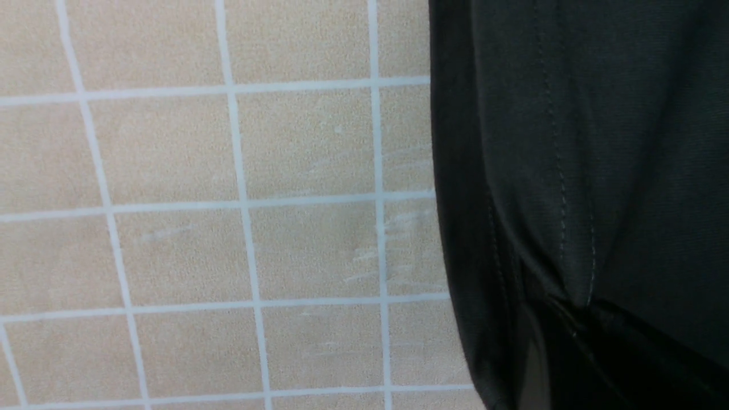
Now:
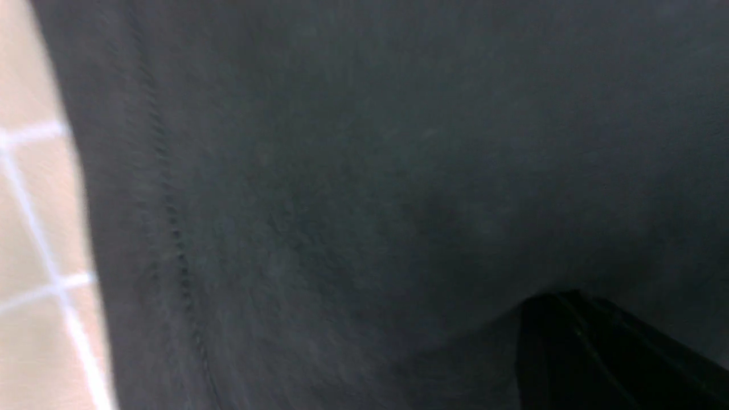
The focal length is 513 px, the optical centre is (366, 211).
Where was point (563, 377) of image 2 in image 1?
on the gripper
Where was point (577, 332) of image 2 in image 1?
on the gripper
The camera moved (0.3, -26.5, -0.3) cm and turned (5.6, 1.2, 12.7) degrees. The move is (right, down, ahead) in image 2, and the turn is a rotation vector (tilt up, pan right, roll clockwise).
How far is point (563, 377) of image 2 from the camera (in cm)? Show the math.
Same point in image 1: it moves with the camera, so can't triangulate
Depth by eye: about 8.8 cm
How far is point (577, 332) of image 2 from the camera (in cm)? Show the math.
Same point in image 1: it moves with the camera, so can't triangulate
Depth by eye: about 9.9 cm
